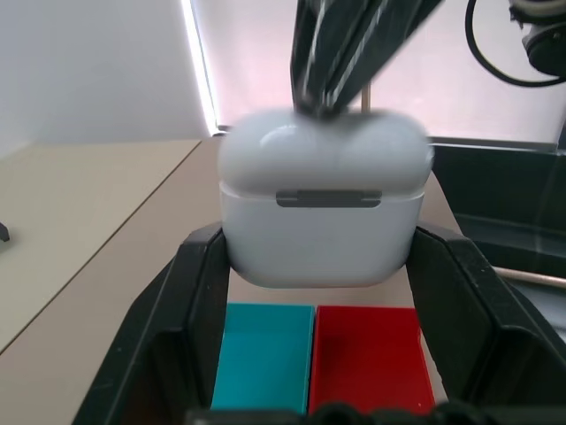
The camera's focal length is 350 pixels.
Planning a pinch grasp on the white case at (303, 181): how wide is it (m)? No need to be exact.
0.05 metres
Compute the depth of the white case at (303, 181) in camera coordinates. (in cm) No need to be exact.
8 centimetres
